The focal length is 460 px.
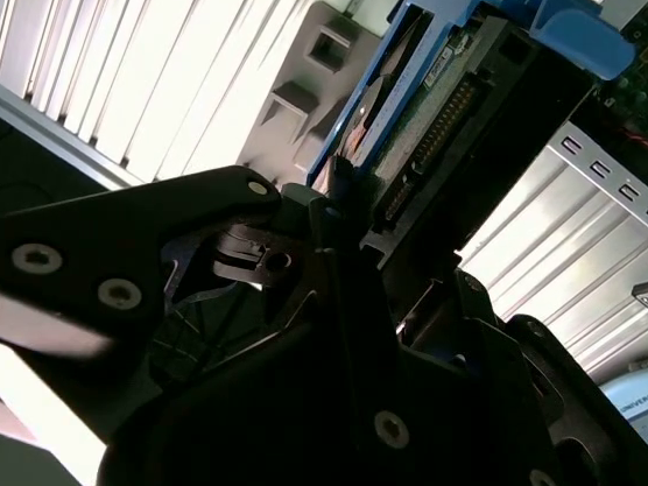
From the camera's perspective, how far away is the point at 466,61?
0.368 ft

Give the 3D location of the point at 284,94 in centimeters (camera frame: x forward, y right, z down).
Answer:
(40.2, -3.4, -12.9)

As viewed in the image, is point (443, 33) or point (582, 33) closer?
point (582, 33)

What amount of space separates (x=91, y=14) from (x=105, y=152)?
0.14m

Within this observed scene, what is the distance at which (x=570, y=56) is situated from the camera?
0.316ft

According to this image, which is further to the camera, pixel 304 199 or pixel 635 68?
pixel 635 68

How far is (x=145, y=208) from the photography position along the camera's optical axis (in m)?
0.09

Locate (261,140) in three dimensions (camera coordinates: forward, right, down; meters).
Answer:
(0.460, -0.062, -0.102)

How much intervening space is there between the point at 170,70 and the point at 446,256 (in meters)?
0.41

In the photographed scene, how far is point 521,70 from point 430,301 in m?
0.06

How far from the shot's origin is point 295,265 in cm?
11.7

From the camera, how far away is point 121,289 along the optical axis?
0.07 metres

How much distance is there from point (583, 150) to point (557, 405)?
188 millimetres

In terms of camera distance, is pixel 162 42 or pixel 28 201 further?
pixel 28 201

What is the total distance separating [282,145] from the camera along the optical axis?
0.46 m

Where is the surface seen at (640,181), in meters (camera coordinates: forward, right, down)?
(0.248, 0.176, -0.034)

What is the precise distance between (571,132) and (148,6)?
38.5 cm

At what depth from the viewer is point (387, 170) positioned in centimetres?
13.4

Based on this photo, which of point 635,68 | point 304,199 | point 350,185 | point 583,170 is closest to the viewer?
point 304,199

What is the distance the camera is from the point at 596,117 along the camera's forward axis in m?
0.25

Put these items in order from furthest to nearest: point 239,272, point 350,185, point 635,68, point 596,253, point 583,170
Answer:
point 596,253, point 635,68, point 583,170, point 350,185, point 239,272

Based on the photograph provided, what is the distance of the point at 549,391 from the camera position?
0.11 metres

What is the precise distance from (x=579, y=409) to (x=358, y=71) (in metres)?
0.36
